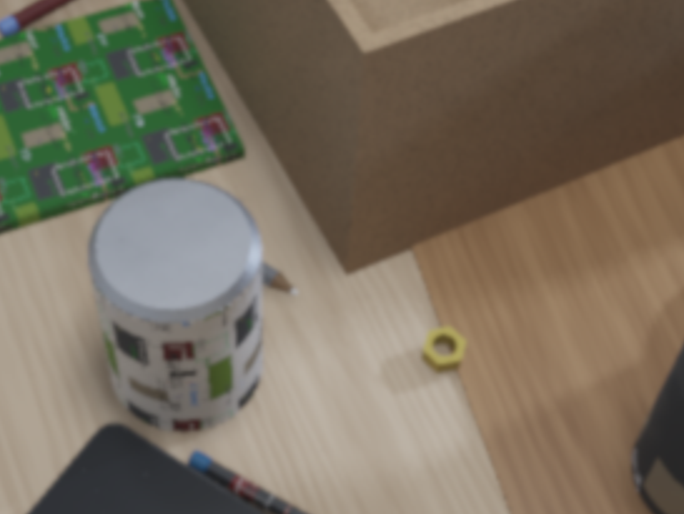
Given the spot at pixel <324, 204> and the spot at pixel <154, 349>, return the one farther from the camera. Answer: spot at pixel <324, 204>
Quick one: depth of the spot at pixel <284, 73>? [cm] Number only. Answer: 67.7
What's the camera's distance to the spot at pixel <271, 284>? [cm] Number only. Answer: 69.4
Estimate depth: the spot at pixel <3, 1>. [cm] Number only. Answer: 80.3
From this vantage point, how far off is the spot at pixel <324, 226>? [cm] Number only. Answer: 71.1
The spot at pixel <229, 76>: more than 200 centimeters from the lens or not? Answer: No.
